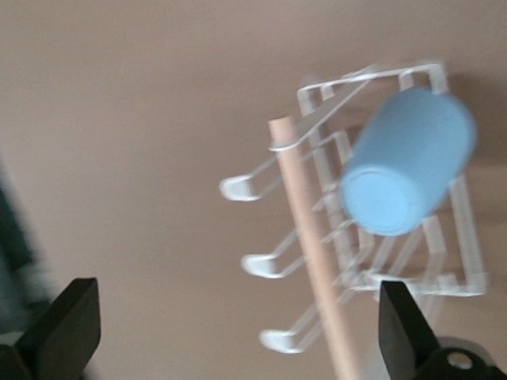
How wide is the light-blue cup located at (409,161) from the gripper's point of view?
6.9cm
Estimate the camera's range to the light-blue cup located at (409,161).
28.7cm
